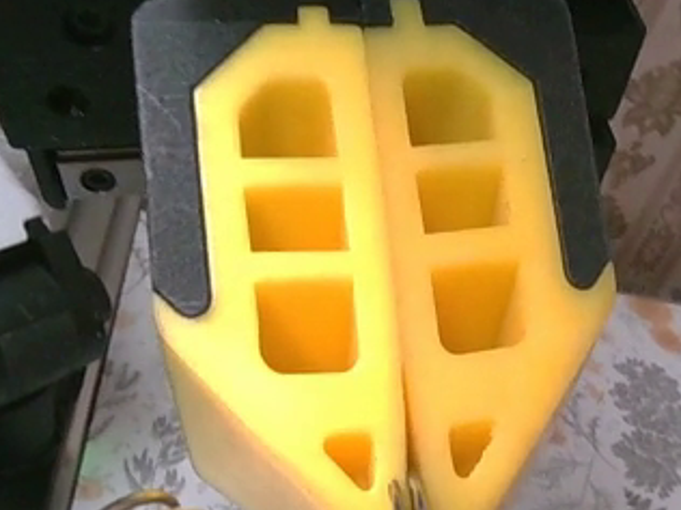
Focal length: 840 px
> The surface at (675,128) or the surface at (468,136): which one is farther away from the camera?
the surface at (675,128)
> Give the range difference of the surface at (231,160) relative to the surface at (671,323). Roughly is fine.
about -0.64 m
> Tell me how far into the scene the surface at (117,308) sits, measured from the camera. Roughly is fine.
about 0.59 m
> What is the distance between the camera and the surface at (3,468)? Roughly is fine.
about 0.45 m
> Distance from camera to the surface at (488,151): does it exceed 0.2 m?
no
